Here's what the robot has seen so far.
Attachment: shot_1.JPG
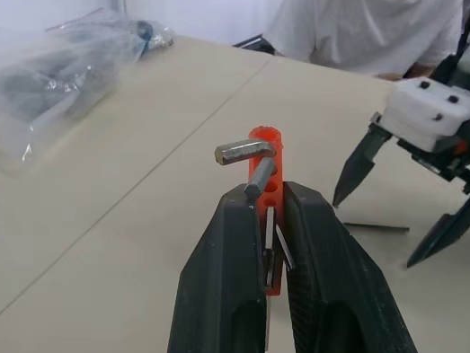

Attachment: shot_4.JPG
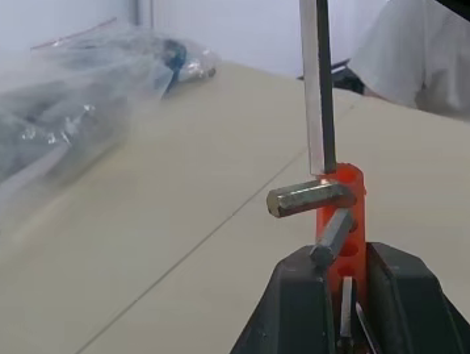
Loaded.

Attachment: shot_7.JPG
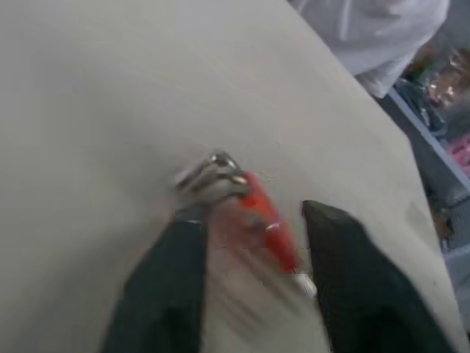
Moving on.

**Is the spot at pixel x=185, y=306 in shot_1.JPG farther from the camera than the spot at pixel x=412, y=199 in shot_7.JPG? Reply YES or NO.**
NO

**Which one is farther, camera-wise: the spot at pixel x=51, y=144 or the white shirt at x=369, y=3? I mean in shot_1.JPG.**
the white shirt at x=369, y=3

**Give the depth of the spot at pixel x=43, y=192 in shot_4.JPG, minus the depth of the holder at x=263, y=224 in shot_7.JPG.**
12.2 inches

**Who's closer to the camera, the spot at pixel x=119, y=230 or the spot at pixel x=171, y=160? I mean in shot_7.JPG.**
the spot at pixel x=119, y=230

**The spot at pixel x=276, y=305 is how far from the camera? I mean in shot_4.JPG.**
2.7 inches

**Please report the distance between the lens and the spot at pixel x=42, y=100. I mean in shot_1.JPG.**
15.6 inches

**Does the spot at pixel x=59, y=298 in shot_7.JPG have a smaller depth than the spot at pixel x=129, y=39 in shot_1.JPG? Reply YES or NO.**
YES

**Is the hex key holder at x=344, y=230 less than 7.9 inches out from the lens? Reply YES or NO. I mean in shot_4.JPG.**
YES

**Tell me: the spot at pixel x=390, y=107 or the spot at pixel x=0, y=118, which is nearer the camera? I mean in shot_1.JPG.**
the spot at pixel x=390, y=107

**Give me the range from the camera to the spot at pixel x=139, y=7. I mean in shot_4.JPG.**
43.9 inches

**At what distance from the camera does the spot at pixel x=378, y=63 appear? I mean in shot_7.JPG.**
32.7 inches

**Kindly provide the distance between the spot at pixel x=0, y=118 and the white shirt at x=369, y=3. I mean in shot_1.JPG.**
33.7 inches

